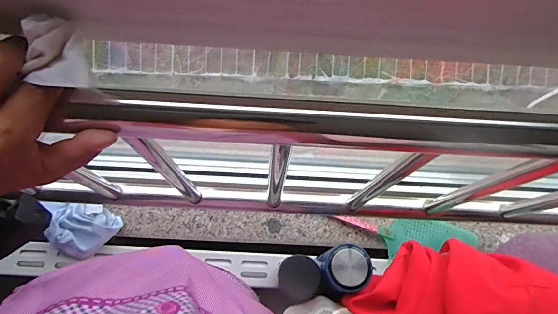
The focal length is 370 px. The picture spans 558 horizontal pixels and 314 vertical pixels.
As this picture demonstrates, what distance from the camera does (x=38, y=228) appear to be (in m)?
0.326

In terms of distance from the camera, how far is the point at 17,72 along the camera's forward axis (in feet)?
0.754

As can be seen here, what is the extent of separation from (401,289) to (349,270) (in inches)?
2.78

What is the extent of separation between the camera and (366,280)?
1.601 ft

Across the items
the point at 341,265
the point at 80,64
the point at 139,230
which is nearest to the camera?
the point at 80,64

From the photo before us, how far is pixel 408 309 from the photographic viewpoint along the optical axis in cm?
45.5

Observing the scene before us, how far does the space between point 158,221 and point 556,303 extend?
2.032ft

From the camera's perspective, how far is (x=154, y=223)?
0.707 meters

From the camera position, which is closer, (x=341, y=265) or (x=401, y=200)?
(x=341, y=265)

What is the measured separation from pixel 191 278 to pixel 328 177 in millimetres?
429

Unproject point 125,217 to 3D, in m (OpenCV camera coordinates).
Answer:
(-0.295, 0.116, 0.706)

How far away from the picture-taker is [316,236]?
0.717 meters

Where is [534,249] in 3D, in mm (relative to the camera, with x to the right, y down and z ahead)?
(363, 132, 523)

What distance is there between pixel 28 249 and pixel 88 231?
0.122 meters

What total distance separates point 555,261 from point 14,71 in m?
0.632

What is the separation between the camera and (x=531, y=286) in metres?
0.419

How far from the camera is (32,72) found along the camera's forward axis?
0.770ft

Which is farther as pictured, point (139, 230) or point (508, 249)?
point (139, 230)

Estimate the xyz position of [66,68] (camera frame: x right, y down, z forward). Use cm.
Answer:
(-13.1, -5.4, 22.6)

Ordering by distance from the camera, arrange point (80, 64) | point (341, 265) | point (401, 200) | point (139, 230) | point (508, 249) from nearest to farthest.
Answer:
point (80, 64)
point (341, 265)
point (508, 249)
point (401, 200)
point (139, 230)

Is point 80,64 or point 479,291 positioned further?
point 479,291

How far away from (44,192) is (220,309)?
426 mm

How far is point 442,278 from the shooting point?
17.82 inches
